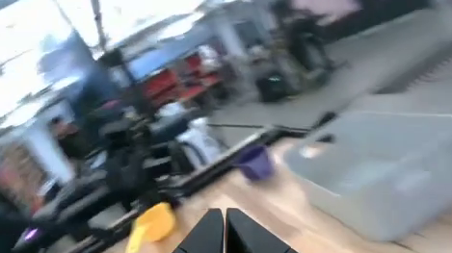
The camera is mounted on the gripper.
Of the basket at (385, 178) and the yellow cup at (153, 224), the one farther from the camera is the yellow cup.
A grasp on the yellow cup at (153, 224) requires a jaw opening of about 6 centimetres.
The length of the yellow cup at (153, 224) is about 10 centimetres.
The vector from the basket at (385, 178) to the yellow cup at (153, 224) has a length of 43 centimetres.
